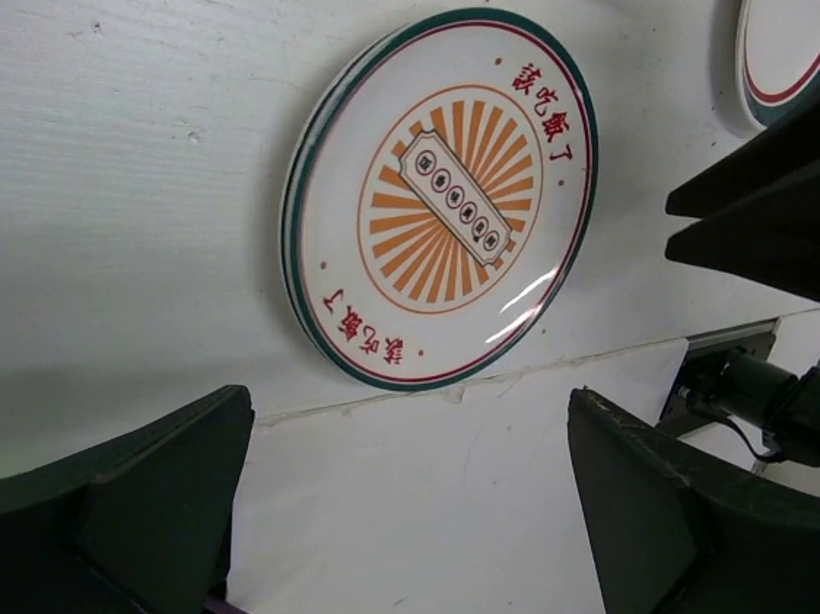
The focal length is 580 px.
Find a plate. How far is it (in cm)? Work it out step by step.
Position in the image: (442, 184)
Edge pixels: (350, 374), (527, 19)
Size in pixels = sqrt((527 - 350)**2 + (374 - 19)**2) = 397 px
Real size ~ 17.8 cm
Depth = focal length * real size / size in pixels = 580 * 17.8 / 397 = 26.0 cm
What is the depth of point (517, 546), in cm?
48.6
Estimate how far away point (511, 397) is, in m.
0.389
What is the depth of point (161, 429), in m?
0.109
